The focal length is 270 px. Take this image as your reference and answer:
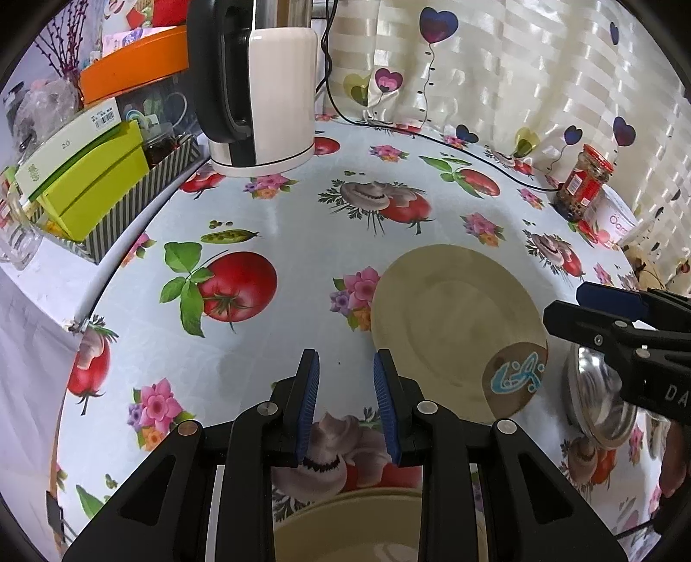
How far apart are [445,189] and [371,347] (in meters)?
0.23

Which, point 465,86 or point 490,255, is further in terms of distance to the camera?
point 465,86

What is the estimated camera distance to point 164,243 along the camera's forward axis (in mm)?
218

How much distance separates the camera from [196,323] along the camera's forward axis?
0.18m

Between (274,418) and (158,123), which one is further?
(158,123)

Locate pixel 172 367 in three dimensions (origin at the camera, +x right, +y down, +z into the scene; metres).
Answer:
(-0.124, 0.055, 0.157)

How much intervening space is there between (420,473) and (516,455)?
0.11 metres

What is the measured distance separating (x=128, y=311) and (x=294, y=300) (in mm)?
151

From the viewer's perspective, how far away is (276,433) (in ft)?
0.22

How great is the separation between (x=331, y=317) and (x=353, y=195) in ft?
0.49

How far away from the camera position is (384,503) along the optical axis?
11.1 centimetres

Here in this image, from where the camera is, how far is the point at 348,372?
0.17m

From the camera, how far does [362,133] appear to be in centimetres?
37.9

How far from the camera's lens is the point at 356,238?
0.775 feet

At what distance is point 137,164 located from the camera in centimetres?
23.9

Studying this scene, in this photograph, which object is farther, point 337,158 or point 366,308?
point 337,158

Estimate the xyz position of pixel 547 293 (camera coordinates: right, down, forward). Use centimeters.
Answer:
(21.8, 0.3, 22.3)

